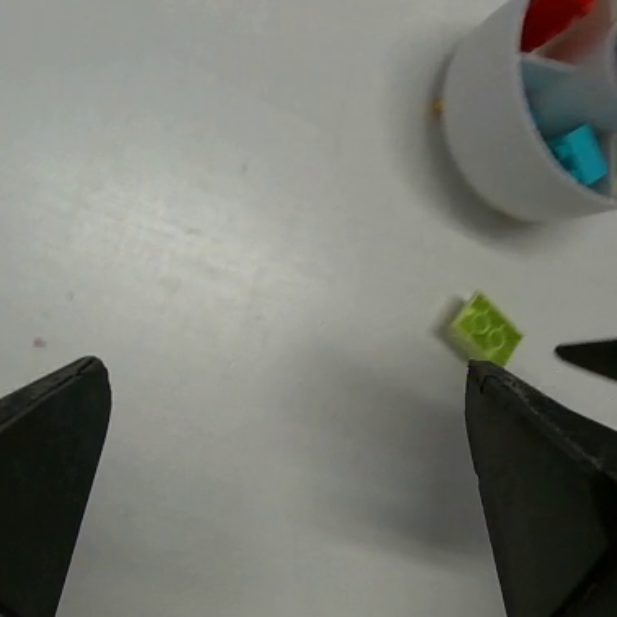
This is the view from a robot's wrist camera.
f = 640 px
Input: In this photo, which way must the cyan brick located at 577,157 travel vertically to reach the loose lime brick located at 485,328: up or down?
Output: down
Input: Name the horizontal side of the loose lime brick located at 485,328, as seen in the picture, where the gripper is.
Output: left
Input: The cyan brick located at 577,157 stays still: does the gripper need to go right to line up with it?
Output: yep
